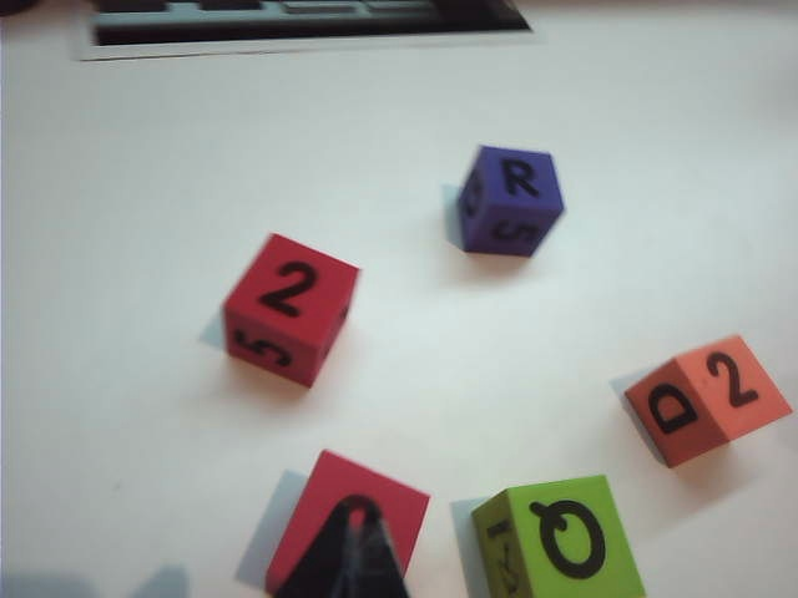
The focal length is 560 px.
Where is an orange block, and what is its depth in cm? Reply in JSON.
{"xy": [713, 393], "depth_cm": 29.9}
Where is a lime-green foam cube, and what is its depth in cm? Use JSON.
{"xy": [552, 538], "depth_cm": 24.1}
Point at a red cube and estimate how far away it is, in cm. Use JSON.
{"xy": [287, 308], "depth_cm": 27.1}
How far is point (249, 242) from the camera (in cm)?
34.7
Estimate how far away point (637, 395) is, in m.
0.339
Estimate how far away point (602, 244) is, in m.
0.413
